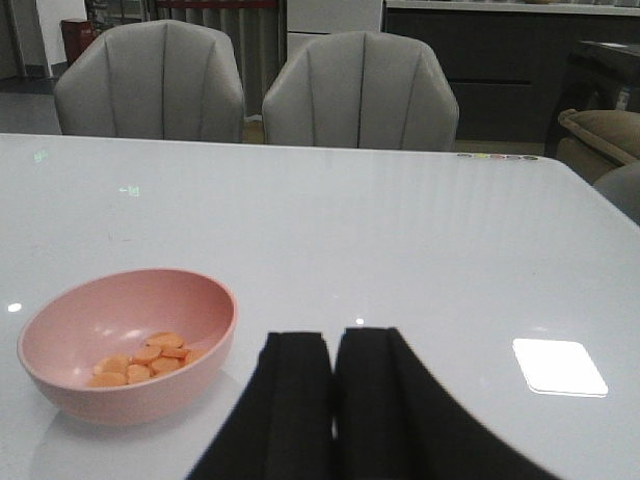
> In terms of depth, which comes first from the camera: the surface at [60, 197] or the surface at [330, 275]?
The surface at [330, 275]
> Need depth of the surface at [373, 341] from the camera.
4.4 inches
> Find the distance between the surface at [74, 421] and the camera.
13.3 inches
